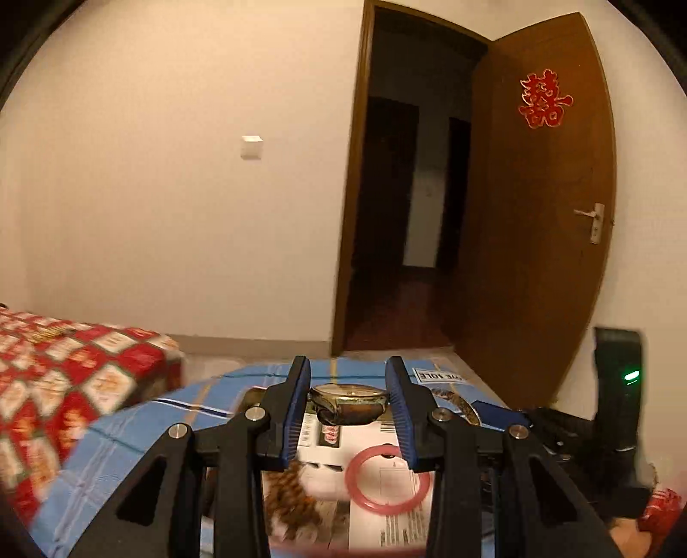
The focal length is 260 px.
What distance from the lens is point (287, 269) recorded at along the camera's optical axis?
1200 millimetres

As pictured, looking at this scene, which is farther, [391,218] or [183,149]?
[391,218]

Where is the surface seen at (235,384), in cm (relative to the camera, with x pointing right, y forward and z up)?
(-13.3, 28.4, -10.6)

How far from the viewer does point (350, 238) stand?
1.197 meters

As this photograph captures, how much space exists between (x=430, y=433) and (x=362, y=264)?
2.822 m

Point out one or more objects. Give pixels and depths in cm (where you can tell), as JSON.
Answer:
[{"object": "green light", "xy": [632, 375]}, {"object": "open brown door", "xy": [541, 215], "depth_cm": 86.0}, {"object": "pink bangle", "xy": [389, 477]}, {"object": "red patterned cover", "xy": [65, 386]}, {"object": "open tin box", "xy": [309, 434], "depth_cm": 23.3}, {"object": "gold wristwatch", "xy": [349, 404], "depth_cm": 10.5}]

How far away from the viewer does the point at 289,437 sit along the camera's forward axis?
2.90 inches

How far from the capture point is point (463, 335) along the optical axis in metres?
1.460

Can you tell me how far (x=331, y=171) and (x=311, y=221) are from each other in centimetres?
24.2

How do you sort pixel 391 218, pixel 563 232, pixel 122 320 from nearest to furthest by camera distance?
pixel 563 232, pixel 122 320, pixel 391 218

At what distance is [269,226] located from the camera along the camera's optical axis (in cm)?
111.0

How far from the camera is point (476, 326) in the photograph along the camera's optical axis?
1338 millimetres

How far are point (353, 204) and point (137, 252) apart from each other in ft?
3.604

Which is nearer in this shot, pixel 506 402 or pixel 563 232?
pixel 563 232

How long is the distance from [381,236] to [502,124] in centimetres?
187.5

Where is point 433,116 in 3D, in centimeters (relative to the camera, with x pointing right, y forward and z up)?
(97.7, 236.0, 202.0)

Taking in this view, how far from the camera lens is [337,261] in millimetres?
1230

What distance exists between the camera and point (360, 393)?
10.9 centimetres
